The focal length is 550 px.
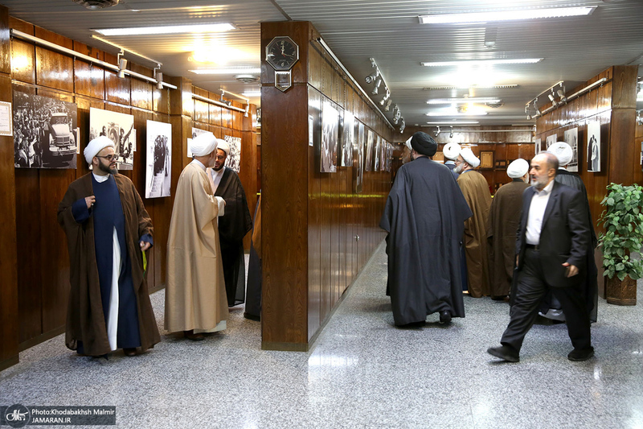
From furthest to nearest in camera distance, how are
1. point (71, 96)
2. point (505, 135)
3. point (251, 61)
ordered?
point (505, 135)
point (251, 61)
point (71, 96)

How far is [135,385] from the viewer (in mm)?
3836

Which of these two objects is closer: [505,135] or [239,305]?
[239,305]

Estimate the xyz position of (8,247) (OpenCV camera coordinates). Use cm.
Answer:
(-236, 25, 415)

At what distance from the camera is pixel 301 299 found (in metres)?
4.59

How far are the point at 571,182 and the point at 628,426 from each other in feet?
8.68

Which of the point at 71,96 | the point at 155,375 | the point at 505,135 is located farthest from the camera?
the point at 505,135

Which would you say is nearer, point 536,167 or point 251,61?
point 536,167

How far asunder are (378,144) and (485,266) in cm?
433

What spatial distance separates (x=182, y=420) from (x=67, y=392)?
0.98m

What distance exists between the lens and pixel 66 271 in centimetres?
510

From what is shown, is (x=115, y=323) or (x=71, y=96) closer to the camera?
(x=115, y=323)

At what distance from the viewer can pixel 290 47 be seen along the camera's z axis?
4430 mm

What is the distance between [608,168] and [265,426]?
17.4 feet

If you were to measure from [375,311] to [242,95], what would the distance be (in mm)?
4617

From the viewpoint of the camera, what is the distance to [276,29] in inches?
177

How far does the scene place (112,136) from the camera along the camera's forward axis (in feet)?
18.5

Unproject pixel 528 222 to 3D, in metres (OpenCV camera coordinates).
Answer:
(1.60, 0.06, 4.25)

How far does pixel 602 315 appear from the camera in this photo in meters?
5.85

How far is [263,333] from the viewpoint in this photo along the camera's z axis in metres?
4.65

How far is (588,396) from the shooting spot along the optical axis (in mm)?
3664

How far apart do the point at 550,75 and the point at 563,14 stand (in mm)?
2813

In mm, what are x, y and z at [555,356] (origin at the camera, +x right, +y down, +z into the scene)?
(1909, 1159, 4480)
